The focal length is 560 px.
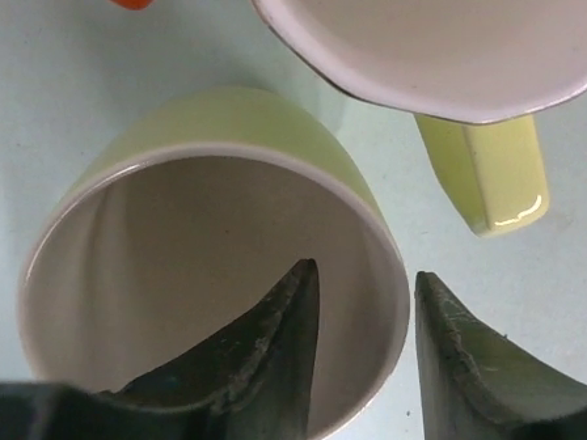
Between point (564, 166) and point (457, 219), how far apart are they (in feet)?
0.162

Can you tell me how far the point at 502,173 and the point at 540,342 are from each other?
0.175 metres

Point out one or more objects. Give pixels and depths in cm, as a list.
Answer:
- pale yellow-green cup [193, 241]: 20.3 cm

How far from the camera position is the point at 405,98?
9.3 centimetres

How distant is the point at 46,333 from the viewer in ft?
0.409

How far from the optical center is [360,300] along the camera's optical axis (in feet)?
0.487

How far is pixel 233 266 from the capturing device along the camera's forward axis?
202 millimetres

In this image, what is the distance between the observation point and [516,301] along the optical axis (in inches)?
9.75

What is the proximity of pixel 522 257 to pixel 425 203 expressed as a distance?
0.054m

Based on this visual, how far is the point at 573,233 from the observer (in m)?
0.235

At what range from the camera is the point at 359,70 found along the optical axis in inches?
3.58

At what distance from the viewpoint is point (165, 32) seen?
0.641ft

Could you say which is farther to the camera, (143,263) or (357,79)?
(143,263)

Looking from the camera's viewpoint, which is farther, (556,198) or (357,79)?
(556,198)

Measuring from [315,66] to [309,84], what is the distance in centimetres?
11.7

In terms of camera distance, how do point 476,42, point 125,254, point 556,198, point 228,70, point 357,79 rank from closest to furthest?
1. point 357,79
2. point 476,42
3. point 125,254
4. point 228,70
5. point 556,198

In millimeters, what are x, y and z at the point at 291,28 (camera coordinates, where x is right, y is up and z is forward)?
(0, 29, 87)

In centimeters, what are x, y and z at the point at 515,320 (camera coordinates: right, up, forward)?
(10.4, -4.7, 25.1)
